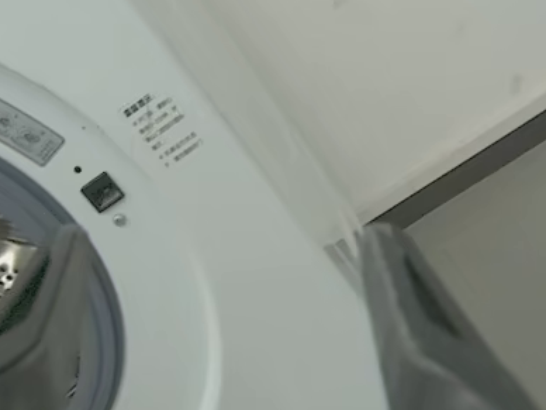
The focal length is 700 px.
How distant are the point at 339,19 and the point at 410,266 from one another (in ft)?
3.122

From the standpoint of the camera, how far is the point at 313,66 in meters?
1.034

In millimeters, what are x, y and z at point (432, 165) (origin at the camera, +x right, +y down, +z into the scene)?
(246, -62, 1106)

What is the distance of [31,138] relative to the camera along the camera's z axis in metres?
0.442

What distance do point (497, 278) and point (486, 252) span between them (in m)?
0.063

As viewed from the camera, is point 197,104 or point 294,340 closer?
point 197,104

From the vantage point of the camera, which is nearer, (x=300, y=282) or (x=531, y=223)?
(x=300, y=282)

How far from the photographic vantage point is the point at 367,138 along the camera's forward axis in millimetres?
1085

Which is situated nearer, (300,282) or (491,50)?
(300,282)

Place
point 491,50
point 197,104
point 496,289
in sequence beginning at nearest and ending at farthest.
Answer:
point 197,104
point 496,289
point 491,50

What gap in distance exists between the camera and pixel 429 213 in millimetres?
1150

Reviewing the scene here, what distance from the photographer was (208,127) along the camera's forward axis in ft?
1.412

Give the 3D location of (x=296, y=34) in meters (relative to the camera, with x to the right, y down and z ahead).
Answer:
(0.031, -0.248, 1.013)

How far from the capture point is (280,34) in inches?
39.81

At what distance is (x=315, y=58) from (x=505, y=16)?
27.9cm

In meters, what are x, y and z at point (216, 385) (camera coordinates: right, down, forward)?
(-0.044, 0.135, 0.516)

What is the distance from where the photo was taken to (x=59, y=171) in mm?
454

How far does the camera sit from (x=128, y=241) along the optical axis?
1.568 ft

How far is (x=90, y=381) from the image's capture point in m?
0.518

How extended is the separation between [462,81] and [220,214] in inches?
27.92

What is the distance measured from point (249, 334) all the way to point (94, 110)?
0.192 m

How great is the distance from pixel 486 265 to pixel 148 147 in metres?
0.668

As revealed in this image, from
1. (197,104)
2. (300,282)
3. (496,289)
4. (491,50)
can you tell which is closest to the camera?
(197,104)
